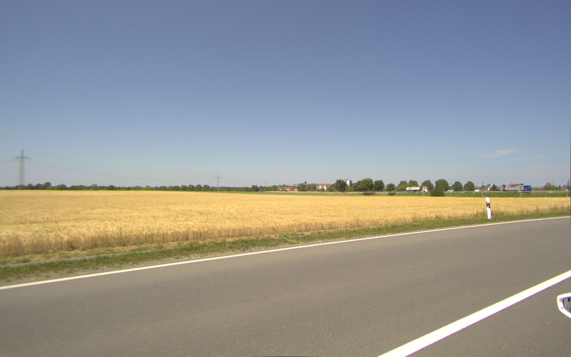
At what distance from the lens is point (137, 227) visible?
40.1 feet

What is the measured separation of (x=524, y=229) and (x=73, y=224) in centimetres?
1678

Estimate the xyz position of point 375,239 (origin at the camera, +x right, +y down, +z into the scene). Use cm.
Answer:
(227, 146, 760)

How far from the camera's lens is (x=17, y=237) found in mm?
10104

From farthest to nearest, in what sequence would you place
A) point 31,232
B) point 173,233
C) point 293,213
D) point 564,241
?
1. point 293,213
2. point 173,233
3. point 31,232
4. point 564,241

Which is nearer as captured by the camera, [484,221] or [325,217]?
[484,221]

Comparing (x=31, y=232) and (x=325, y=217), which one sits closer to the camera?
(x=31, y=232)

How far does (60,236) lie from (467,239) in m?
13.3

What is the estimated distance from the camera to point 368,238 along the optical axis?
7.65m

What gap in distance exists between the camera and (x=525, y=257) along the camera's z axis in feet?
19.6

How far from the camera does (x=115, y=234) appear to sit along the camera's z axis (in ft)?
38.2

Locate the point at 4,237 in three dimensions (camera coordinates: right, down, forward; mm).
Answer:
(-9570, 1848, 9873)

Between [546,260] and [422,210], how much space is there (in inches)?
720

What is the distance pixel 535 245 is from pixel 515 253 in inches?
51.5

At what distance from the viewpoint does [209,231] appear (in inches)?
543

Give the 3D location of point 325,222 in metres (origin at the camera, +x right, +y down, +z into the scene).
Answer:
(2.26, 2.43, 17.50)

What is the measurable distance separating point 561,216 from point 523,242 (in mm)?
8896

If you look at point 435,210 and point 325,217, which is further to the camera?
point 435,210

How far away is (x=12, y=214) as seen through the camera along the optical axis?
18.7 m

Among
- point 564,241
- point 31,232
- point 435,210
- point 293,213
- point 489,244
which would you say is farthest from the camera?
point 435,210

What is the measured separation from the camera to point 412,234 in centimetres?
825

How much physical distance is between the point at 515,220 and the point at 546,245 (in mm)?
5805

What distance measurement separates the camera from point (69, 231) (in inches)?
431
